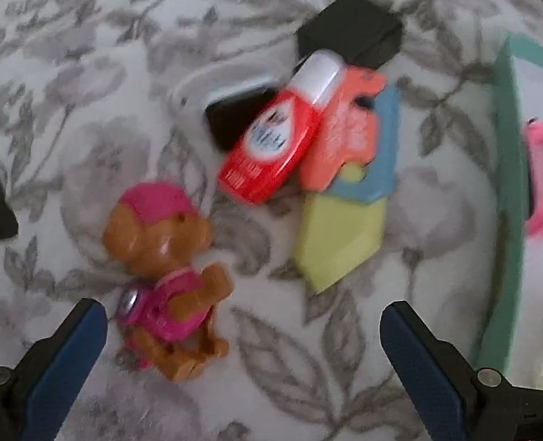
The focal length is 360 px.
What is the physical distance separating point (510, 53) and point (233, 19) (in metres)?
0.176

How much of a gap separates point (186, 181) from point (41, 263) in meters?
0.090

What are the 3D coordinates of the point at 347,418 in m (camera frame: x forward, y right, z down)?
(0.125, 0.032, 0.079)

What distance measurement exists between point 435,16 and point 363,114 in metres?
0.126

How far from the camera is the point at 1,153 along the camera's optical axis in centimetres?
18.7

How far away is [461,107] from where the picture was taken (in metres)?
0.173

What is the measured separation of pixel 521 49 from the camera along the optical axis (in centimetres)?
15.8

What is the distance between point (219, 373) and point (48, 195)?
13.4 centimetres

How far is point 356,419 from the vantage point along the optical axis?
0.124 metres

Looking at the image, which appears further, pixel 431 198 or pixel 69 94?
pixel 69 94

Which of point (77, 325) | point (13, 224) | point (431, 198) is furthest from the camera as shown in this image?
point (431, 198)

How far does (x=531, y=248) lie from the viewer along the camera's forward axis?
0.138 meters

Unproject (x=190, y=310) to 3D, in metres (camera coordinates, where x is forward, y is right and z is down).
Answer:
(0.119, -0.028, 0.031)

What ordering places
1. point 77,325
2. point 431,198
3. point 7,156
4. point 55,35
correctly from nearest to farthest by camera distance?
point 77,325 → point 431,198 → point 7,156 → point 55,35

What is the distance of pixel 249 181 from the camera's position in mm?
145

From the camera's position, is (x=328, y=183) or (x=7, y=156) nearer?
(x=328, y=183)

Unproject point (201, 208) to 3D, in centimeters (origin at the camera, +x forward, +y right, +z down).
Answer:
(16.2, -3.2, -0.5)

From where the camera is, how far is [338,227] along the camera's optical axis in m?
0.141

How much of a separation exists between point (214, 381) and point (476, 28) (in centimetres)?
26.5

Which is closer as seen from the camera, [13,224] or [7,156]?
[13,224]

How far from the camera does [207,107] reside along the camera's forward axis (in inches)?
5.79

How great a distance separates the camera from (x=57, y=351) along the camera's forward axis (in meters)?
0.074

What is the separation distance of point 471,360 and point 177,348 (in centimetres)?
12.2
